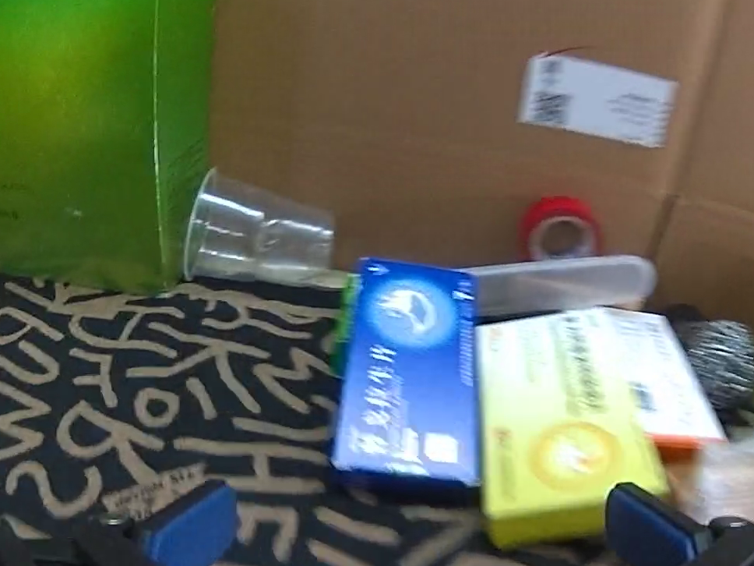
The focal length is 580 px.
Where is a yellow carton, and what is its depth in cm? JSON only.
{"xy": [561, 432], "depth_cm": 22.4}
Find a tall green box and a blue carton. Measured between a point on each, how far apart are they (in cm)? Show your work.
Tall green box: pixel (20, 97), depth: about 22.6 cm
Blue carton: pixel (410, 377), depth: about 23.9 cm
Gap in the image plane: about 24.4 cm
Depth gap = 23.9 - 22.6 = 1.3 cm
Total distance = sqrt(gap in the image plane^2 + depth gap^2) = sqrt(24.4^2 + 1.3^2) = 24.4 cm
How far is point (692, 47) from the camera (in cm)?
26.1
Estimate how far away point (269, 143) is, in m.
0.314
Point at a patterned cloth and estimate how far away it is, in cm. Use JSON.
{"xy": [28, 401], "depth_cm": 22.3}
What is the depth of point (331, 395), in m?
0.265
